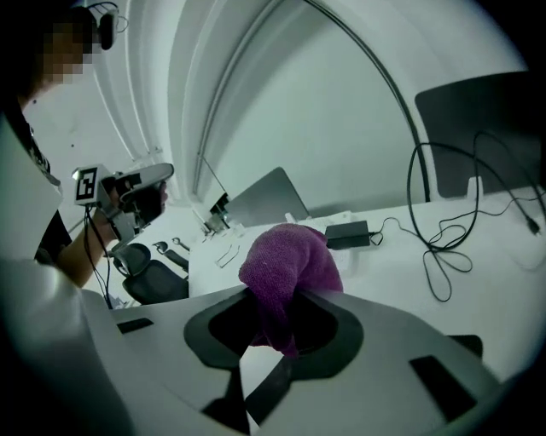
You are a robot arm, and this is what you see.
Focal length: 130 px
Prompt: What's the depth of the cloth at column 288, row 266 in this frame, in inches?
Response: 3.4

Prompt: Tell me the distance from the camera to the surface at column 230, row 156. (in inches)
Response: 42.1

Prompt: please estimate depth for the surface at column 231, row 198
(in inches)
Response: 62.1

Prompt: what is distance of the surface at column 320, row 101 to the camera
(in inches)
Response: 16.7

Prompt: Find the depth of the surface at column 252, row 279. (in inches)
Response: 3.2

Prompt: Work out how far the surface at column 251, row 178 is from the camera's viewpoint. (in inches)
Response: 42.1

